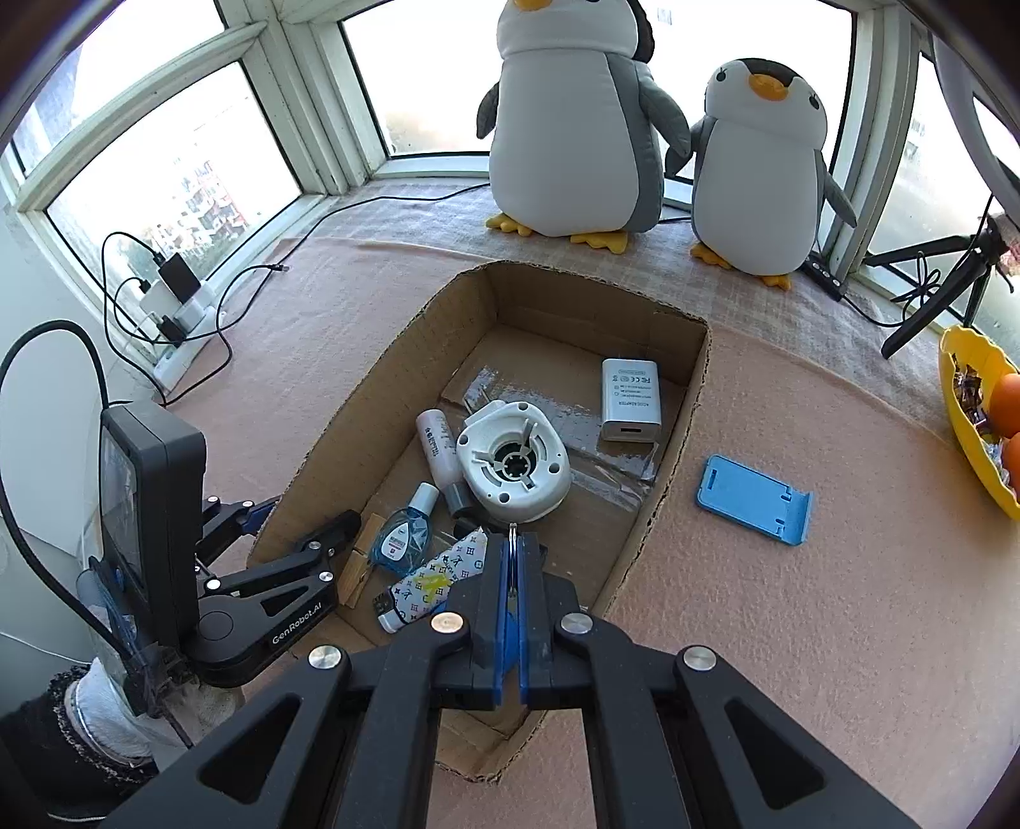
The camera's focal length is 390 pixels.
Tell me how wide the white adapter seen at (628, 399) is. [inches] The breadth of the white adapter seen at (628, 399) is about 1.4in.
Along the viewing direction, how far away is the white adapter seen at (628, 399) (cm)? From the viewpoint of this photo, the white adapter seen at (628, 399) is 22.0cm away.
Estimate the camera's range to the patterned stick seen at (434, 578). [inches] From the lens, the patterned stick seen at (434, 578) is about 7.7in away.
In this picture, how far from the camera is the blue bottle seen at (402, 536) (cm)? The camera sees the blue bottle seen at (402, 536) at a depth of 20.9cm.
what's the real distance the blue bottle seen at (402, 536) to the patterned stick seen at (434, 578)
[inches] The Euclidean distance from the blue bottle seen at (402, 536) to the patterned stick seen at (434, 578) measures 1.2in.
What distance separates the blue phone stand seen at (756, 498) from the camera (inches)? In this image, the depth of the blue phone stand seen at (756, 498) is roughly 8.1in.
